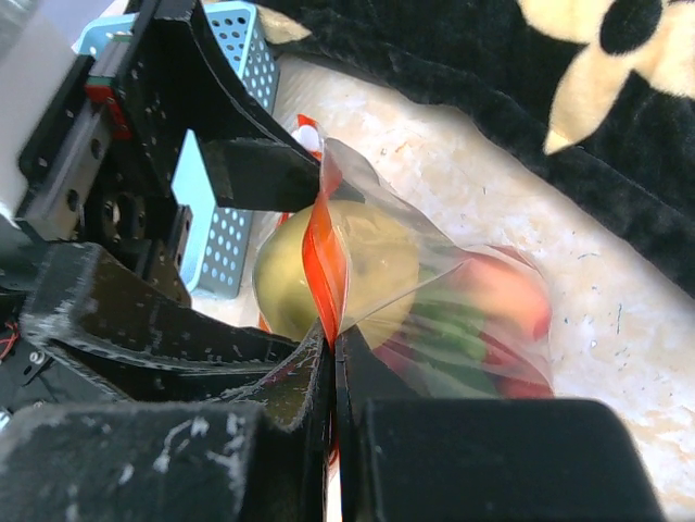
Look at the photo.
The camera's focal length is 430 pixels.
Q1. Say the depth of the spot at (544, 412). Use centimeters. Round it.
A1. About 3 centimeters from the camera.

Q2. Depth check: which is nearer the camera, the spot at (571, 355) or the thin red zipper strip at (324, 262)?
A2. Should be the thin red zipper strip at (324, 262).

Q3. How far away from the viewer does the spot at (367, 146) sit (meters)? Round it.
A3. It's 0.43 meters away.

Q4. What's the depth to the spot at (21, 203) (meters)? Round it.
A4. The spot at (21, 203) sits about 0.11 meters away.

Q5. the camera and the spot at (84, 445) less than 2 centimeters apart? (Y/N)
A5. N

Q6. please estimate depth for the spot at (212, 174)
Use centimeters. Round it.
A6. About 21 centimeters from the camera.

